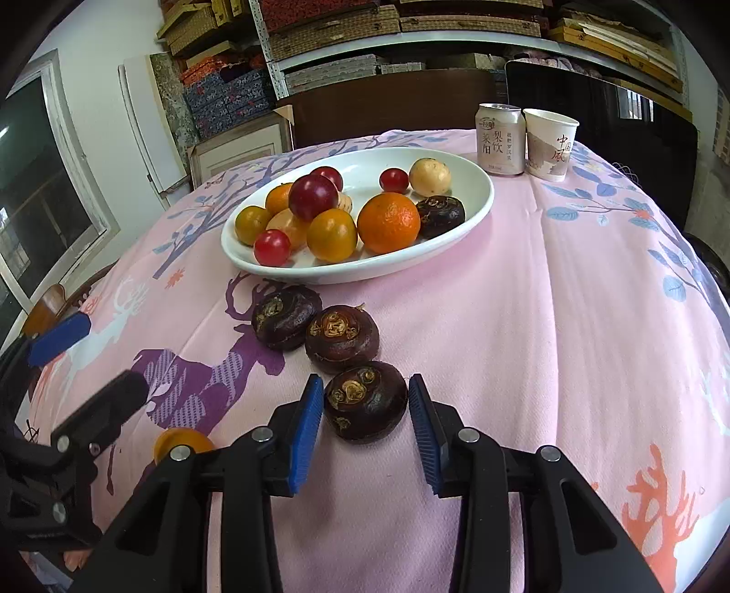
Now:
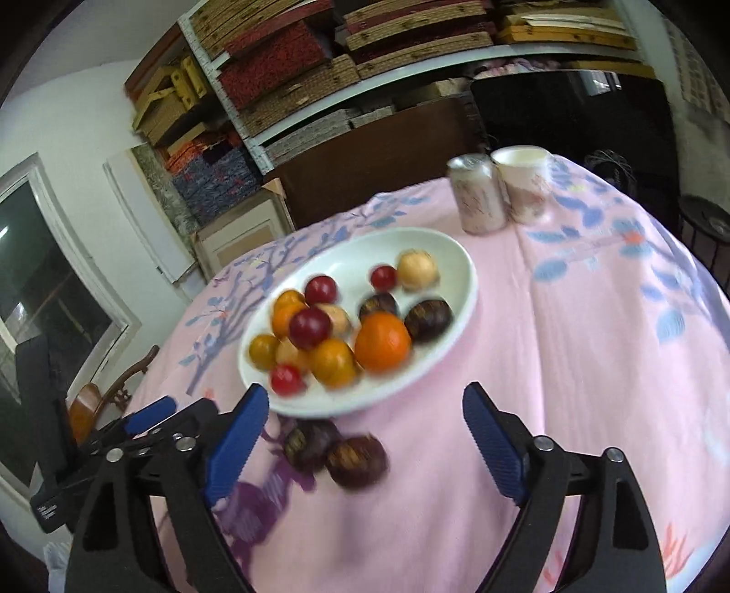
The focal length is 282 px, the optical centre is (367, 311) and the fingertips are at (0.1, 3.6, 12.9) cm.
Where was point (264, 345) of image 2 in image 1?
[255, 216]
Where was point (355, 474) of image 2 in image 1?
[339, 345]
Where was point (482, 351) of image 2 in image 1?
[493, 253]
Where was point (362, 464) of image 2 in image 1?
[350, 334]
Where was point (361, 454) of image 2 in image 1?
[351, 323]
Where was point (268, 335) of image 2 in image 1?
[262, 209]
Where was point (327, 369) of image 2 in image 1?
[326, 235]
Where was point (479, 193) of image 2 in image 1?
[503, 134]
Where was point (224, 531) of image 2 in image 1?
[159, 422]
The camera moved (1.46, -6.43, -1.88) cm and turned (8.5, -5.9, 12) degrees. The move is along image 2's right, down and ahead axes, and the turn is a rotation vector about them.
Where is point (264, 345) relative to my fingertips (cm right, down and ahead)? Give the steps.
Same point in image 1: (255, 216)
Lens distortion: too large to triangulate
Estimated depth: about 26.7 cm
Right of the camera: about -10.2 cm
Down from the camera: about 3.5 cm
Offset = (right, down, depth) - fingertips = (-10.2, 3.5, 26.7) - (0.1, 3.6, 12.9) = (-10.3, -0.1, 13.8) cm
Between the fingers? no
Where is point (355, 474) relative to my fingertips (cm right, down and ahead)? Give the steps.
Same point in image 1: (339, 345)
Lens distortion: too large to triangulate
Estimated depth: about 15.7 cm
Right of the camera: about -0.7 cm
Down from the camera: about 10.3 cm
Offset = (right, down, depth) - fingertips = (-0.7, 10.3, 15.7) - (0.1, 3.6, 12.9) = (-0.8, 6.7, 2.8) cm
Between the fingers? no
